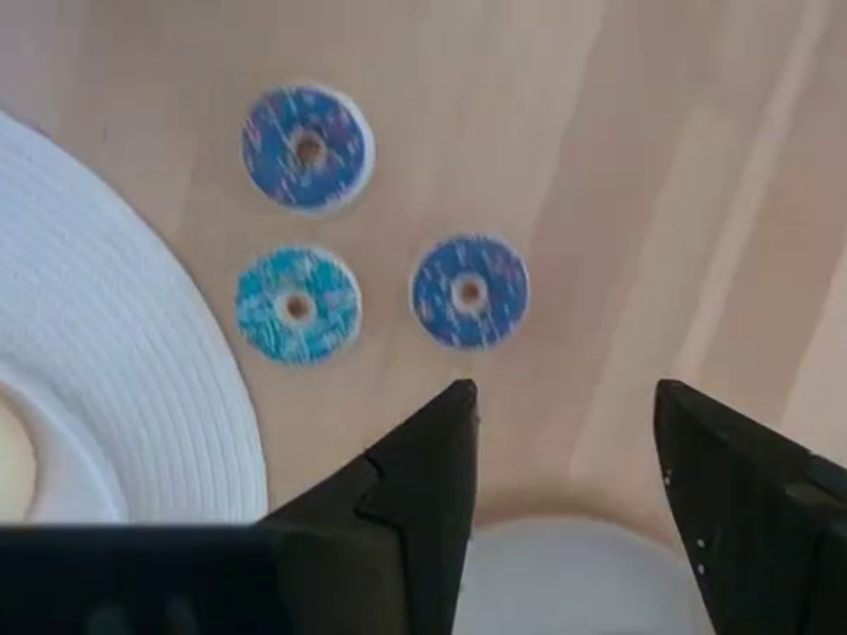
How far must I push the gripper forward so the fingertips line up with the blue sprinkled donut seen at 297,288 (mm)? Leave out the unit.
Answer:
119
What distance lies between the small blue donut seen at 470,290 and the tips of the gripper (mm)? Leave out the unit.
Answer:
132
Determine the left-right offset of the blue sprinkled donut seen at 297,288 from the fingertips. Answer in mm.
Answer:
left 91
